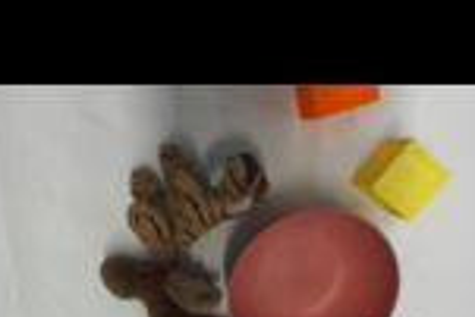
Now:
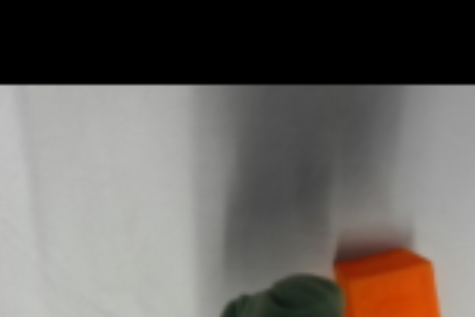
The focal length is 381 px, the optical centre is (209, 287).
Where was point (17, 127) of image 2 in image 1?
out of view
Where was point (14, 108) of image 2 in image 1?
out of view
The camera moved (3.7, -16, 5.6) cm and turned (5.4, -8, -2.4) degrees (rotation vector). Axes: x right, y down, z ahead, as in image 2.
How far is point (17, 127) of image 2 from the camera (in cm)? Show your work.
Match in image 1: out of view, so can't triangulate
Depth by eye ≈ 30.5 cm
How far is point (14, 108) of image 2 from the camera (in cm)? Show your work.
Match in image 1: out of view, so can't triangulate
Depth by eye ≈ 30.1 cm
